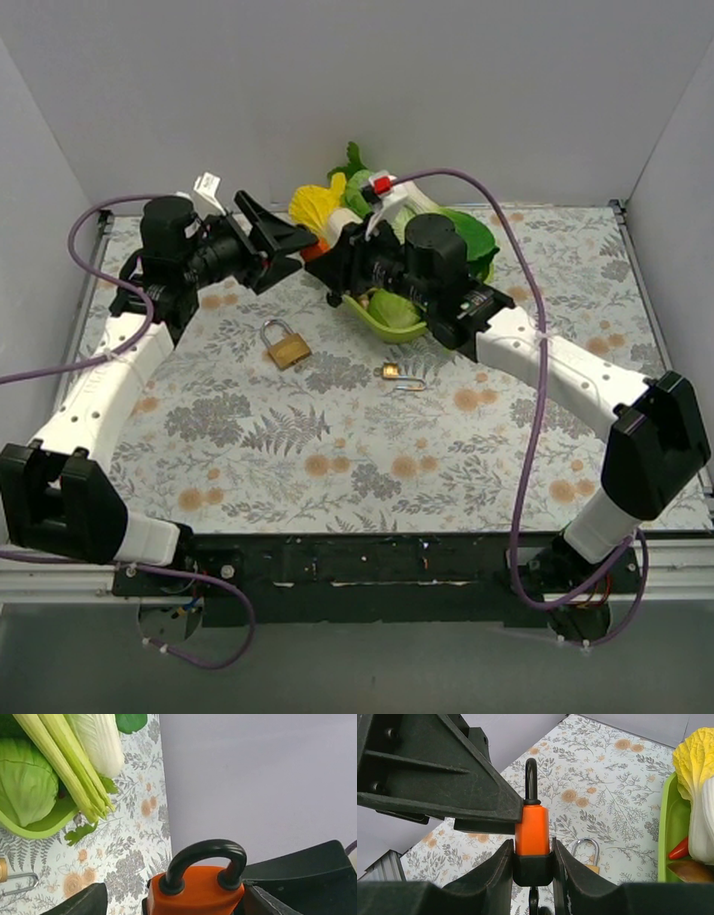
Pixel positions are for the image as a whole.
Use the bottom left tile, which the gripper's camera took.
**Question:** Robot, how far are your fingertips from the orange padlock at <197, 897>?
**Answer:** The gap is 0.014m.

